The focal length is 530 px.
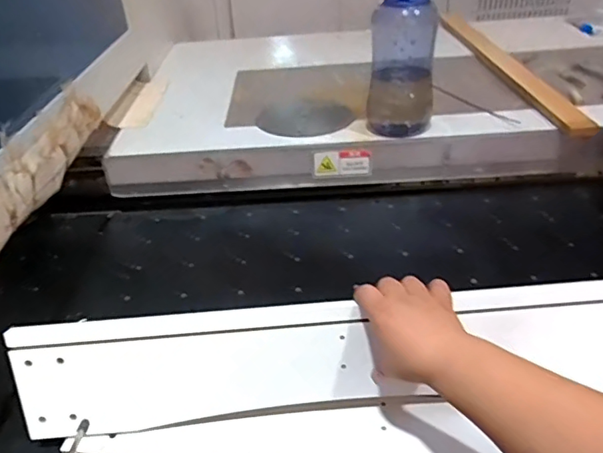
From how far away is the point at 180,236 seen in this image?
87.8 centimetres

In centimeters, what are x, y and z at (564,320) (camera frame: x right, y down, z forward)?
(26.4, 9.7, 53.0)

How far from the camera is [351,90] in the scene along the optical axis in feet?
3.708

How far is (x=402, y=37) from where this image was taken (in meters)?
0.907

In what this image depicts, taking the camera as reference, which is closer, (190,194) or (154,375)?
(154,375)

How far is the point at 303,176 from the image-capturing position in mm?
925

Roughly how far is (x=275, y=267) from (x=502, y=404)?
0.453m

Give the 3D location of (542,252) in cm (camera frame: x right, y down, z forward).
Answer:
(35.9, 4.3, 79.8)

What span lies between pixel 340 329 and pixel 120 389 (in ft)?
0.768

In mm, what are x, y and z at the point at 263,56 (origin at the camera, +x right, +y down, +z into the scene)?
(-95, -401, 1342)

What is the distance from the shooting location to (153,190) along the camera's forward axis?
933 millimetres

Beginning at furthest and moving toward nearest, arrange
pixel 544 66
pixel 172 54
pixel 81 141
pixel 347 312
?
1. pixel 172 54
2. pixel 544 66
3. pixel 81 141
4. pixel 347 312

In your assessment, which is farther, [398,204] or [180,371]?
[398,204]

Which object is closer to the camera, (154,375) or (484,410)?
(484,410)

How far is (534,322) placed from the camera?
53.1 cm

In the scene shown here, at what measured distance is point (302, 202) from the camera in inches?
37.41

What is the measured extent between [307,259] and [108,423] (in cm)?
38.7

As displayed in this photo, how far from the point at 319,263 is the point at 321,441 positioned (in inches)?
12.66

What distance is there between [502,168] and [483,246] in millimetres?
174

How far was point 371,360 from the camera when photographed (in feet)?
1.711

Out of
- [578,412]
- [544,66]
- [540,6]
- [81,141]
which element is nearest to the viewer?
[578,412]

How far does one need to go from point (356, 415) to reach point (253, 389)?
114mm

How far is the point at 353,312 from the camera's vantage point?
51.6cm
